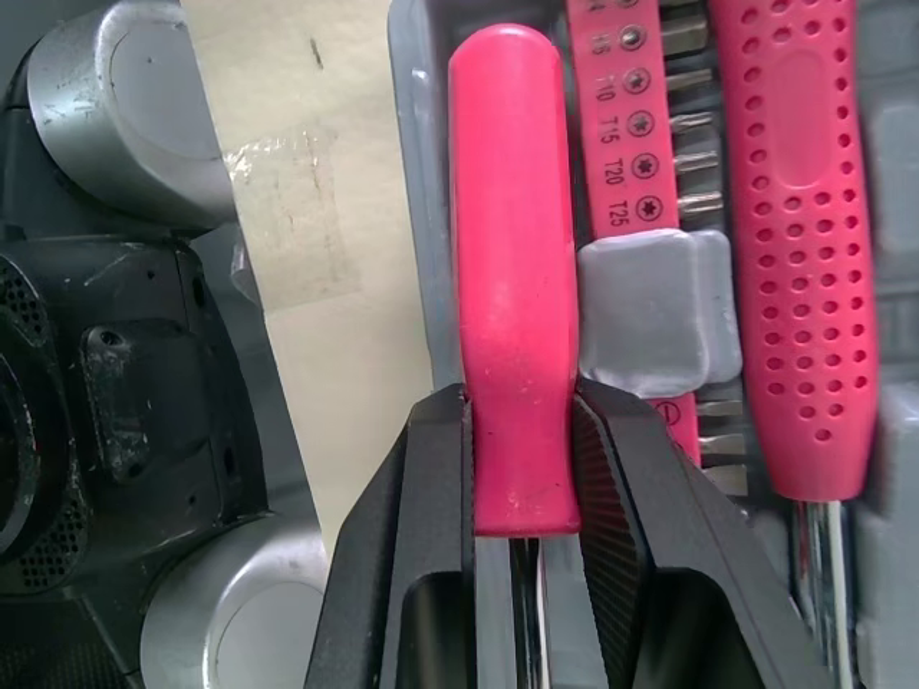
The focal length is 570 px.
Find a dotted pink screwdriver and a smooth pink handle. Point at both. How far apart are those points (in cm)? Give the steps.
Dotted pink screwdriver: pixel (797, 216), depth ≈ 10.2 cm
Smooth pink handle: pixel (506, 216), depth ≈ 9.3 cm
Offset in the image plane ≈ 5.4 cm
Depth offset = 10.2 - 9.3 = 0.9 cm
Total distance = √(offset in the image plane² + depth offset²) = √(5.4² + 0.9²) = 5.5 cm
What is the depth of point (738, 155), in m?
0.107
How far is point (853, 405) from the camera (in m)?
0.105
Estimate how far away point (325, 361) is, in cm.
15.7
